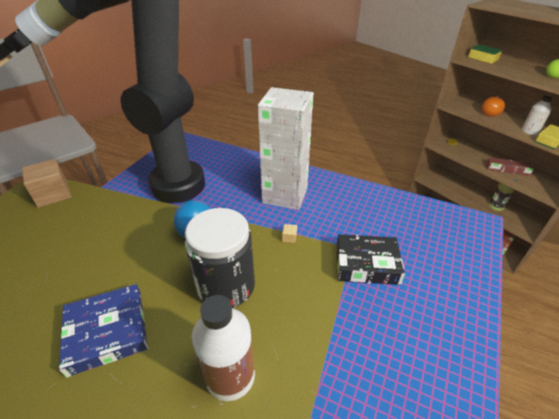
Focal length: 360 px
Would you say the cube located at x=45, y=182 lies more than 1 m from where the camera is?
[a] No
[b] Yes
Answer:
[a]
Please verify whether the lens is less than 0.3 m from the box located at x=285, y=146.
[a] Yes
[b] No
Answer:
[b]
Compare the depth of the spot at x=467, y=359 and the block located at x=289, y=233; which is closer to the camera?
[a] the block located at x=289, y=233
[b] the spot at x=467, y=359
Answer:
[b]
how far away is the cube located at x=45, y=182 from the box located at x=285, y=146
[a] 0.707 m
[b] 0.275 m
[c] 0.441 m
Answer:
[c]
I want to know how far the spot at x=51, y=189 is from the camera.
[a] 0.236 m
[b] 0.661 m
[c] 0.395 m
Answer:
[b]
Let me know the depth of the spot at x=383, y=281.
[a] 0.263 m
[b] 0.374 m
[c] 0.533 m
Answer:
[c]
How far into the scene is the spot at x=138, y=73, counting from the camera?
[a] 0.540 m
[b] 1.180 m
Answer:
[a]
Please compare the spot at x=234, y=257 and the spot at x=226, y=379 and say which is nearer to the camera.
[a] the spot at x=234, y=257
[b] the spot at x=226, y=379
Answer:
[b]
